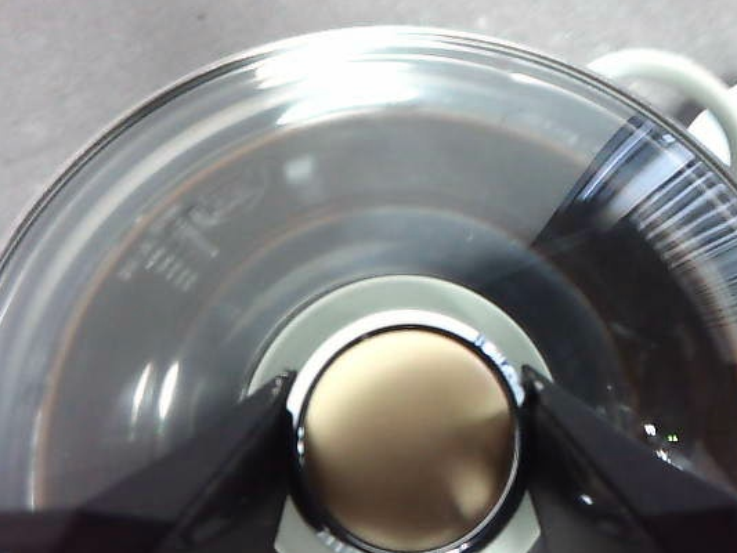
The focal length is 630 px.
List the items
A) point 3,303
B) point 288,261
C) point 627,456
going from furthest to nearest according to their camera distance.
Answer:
point 288,261, point 3,303, point 627,456

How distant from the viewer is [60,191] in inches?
5.98

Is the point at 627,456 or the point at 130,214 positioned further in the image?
the point at 130,214

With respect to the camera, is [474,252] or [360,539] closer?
[360,539]

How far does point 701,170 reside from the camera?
0.161 meters

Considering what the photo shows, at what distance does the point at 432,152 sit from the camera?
0.167m

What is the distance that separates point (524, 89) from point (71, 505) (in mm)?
151

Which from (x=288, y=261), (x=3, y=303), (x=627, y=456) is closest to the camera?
(x=627, y=456)

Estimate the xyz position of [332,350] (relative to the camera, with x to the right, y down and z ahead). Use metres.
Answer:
(-0.006, 0.013, 0.109)

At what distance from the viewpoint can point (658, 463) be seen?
0.089m

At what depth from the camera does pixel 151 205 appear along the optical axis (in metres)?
0.161

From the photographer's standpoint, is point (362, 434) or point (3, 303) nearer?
point (362, 434)

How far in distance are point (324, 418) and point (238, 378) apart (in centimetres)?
7.5

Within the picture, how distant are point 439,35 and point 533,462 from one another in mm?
107

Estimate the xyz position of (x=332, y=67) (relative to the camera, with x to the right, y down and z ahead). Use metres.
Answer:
(-0.009, -0.053, 0.160)

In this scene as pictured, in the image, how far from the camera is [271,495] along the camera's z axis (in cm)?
10.6

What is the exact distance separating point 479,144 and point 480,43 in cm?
2.5

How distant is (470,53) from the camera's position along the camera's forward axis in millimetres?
159

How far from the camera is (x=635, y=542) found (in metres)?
0.073

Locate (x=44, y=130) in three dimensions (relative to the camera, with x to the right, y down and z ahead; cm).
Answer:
(-17.3, -7.9, 34.9)

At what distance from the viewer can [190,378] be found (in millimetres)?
172

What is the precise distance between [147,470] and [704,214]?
0.481ft

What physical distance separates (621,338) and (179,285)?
122mm
